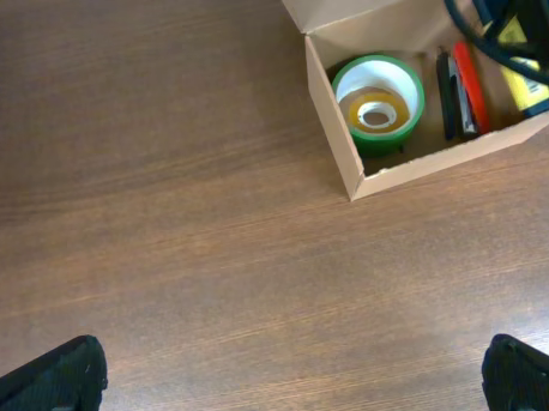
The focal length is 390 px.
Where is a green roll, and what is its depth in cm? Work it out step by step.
Pixel: (375, 72)
Opposite edges: (364, 56), (401, 145)
Size in the image = √((401 - 364)² + (145 - 56)²) = 96 px
Physical size ≈ 9.3 cm
Depth = focal length · physical size / size in the image = 390 · 9.3 / 96 = 37.8 cm
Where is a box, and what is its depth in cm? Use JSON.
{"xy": [405, 29], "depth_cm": 39.4}
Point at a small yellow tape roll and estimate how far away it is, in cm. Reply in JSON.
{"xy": [373, 100], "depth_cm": 41.1}
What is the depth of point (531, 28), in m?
0.246
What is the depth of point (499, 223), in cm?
39.5
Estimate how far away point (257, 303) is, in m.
0.396
